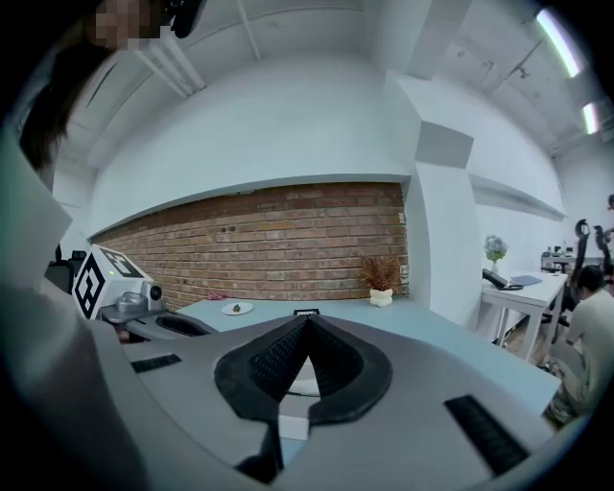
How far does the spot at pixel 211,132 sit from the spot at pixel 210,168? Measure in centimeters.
About 34 cm

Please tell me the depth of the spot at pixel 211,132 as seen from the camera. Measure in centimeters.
About 78 cm

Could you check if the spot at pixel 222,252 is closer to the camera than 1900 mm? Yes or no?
Yes

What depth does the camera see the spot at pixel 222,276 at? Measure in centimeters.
About 85 cm

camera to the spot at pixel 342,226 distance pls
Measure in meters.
About 0.81 m

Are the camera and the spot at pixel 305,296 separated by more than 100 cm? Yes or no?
No

